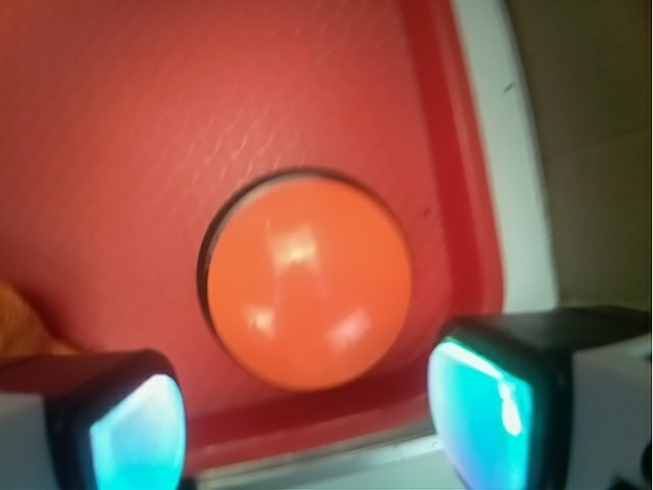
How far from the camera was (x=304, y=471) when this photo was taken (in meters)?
0.14

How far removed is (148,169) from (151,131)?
16 mm

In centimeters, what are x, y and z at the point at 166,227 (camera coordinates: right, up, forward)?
(-5.8, 0.9, 13.5)

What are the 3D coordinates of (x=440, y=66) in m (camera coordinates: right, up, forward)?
(0.053, 0.075, 0.134)

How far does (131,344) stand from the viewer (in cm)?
13.5

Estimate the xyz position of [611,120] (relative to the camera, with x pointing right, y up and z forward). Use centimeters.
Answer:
(11.7, 5.0, 11.8)

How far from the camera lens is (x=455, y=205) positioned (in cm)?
14.1

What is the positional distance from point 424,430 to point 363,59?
0.17 meters

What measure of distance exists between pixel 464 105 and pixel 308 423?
0.469 ft

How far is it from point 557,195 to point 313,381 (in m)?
0.14

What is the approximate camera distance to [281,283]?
110mm

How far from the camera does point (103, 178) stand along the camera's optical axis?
0.432 feet

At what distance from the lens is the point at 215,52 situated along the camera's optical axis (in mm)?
136

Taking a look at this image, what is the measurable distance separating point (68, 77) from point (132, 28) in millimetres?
33

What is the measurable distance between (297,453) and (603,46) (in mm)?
207

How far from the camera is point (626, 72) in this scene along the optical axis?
106 millimetres

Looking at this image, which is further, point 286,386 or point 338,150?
point 338,150

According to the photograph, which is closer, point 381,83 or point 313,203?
point 313,203

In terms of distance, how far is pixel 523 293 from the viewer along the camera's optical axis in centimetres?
16.0

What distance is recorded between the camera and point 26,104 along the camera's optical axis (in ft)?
0.42
